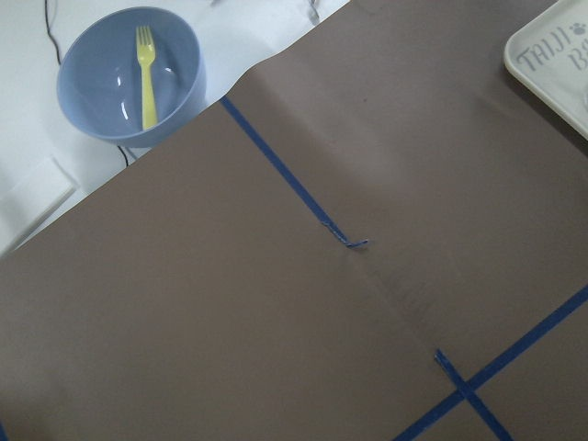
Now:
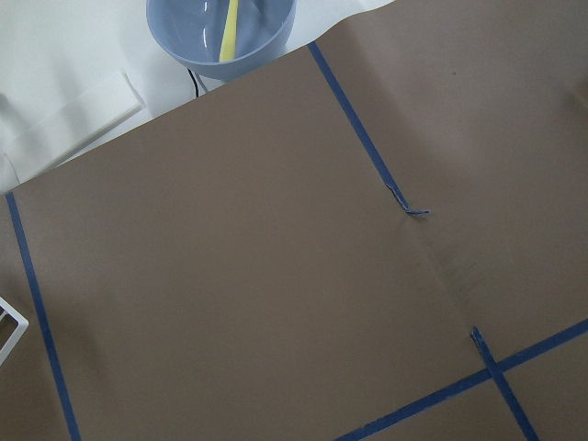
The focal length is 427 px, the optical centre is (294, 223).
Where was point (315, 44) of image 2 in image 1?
[227, 98]
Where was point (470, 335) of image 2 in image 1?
[435, 359]
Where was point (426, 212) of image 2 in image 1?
[366, 242]
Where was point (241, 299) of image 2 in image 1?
[198, 369]
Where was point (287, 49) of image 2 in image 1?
[205, 104]
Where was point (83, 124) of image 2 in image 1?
[19, 216]
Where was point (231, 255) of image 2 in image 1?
[181, 325]
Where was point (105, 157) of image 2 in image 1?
[39, 250]
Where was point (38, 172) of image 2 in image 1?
out of view
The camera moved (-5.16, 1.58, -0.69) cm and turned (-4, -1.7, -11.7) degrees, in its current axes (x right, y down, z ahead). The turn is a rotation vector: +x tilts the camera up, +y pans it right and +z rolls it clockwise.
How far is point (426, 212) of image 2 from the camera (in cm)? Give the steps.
In image 1: (366, 242)
Lens distortion: small
Corrected for the turn = (366, 242) rotated by (4, 1.7, 11.7) degrees = (377, 228)
Shift in x = 377 - 426 = -49 px
Pixels from centre = 377 - 294 = 83 px
Depth = (focal length × move right - pixels from centre × move ahead) / shift = (427 × (-5.16) - 83 × (-0.69)) / (-49) = (-2203.32 - (-57.27)) / (-49) = -2146.05 / (-49) = 43.8 cm
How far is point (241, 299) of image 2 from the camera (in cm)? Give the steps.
In image 1: (198, 369)
Lens distortion: small
Corrected for the turn = (198, 369) rotated by (4, 1.7, 11.7) degrees = (189, 315)
Shift in x = 189 - 241 = -52 px
Pixels from centre = 189 - 294 = -105 px
Depth = (focal length × move right - pixels from centre × move ahead) / shift = (427 × (-5.16) - (-105) × (-0.69)) / (-52) = (-2203.32 - 72.45) / (-52) = -2275.77 / (-52) = 43.8 cm
